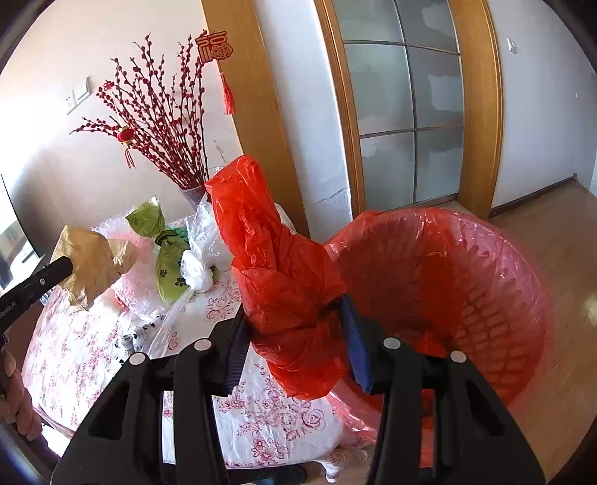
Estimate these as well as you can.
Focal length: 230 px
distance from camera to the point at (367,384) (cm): 6.3
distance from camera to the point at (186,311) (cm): 25.1
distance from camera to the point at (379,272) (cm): 30.9
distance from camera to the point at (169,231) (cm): 31.2
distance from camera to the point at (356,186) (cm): 88.6
